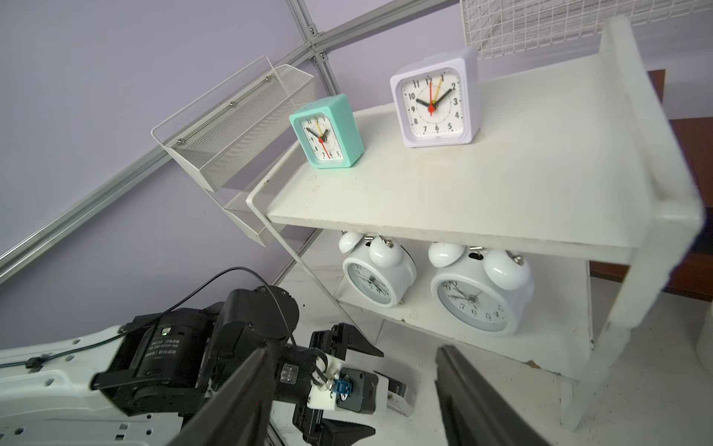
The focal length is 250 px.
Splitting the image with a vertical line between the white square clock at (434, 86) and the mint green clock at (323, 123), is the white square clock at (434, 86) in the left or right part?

right

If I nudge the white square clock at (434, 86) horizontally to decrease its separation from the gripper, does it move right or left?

left

